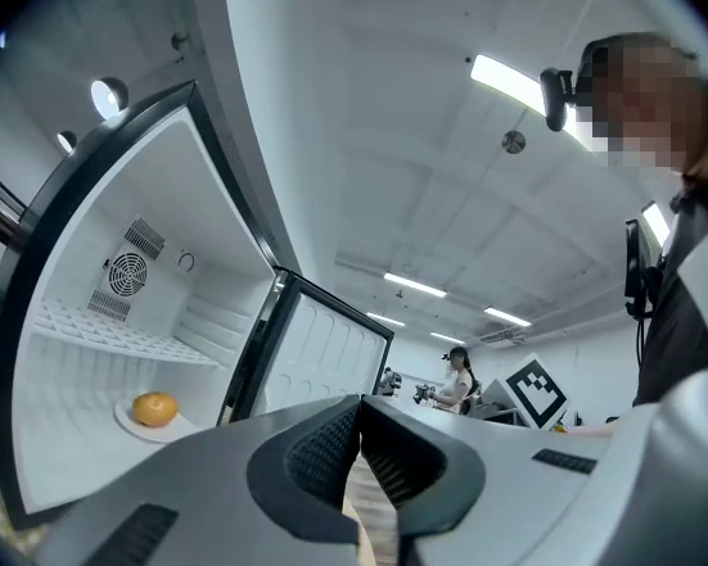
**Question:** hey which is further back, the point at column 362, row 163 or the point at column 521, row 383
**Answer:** The point at column 362, row 163.

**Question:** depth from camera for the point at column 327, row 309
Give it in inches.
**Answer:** Approximately 20.5 inches.

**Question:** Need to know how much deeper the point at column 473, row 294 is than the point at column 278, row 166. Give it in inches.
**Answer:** Approximately 121.6 inches.

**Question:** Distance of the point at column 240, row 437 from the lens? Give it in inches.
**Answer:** Approximately 2.1 inches.

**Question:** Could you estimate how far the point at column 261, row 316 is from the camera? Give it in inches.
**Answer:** Approximately 16.4 inches.

